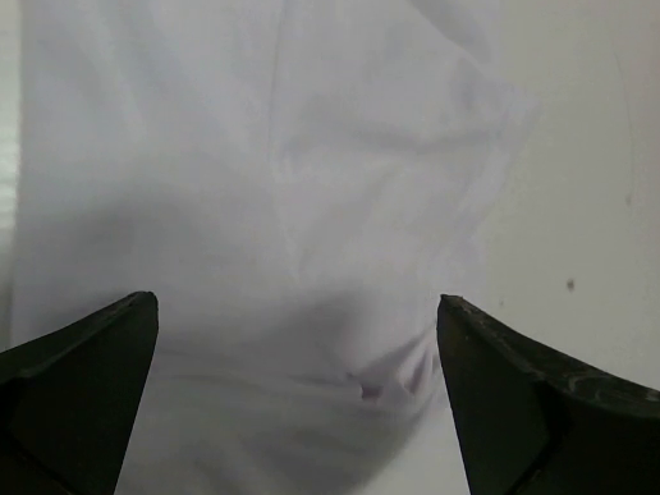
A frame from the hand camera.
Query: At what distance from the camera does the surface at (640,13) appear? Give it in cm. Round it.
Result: 32 centimeters.
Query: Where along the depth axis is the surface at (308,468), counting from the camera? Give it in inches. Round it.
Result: 8 inches.
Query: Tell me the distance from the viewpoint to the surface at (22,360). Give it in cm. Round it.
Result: 9 centimeters.
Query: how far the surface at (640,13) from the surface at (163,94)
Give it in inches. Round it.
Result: 12 inches.
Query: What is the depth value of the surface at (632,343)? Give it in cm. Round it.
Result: 32 centimeters.
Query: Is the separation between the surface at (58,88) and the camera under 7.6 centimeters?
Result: No.
